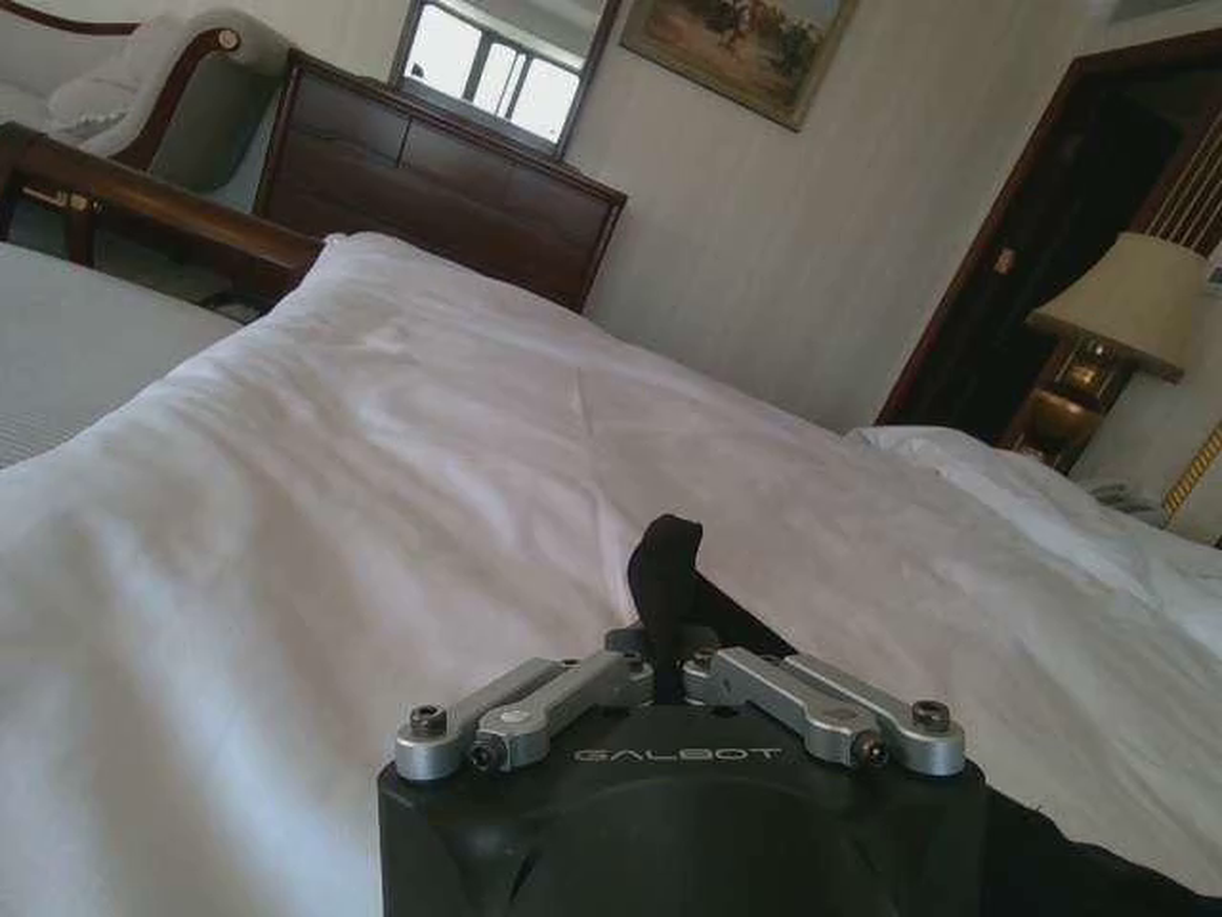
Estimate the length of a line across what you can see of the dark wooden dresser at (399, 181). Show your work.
Real span ≈ 113.3 cm
Edges: (275, 132), (601, 262)
Span in pixels = √((601 - 275)² + (262 - 132)²) = 351 px
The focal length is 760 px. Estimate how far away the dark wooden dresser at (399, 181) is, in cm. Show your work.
Distance from the camera = focal length · real span / span in pixels = 760 · 113.3 / 351 = 245.3 cm
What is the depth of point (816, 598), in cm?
53.5
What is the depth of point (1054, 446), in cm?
223.8
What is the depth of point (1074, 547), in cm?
110.6
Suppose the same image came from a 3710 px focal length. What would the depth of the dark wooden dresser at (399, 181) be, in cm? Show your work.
Distance from the camera = focal length · real span / span in pixels = 3710 · 113.3 / 351 = 1197.6 cm
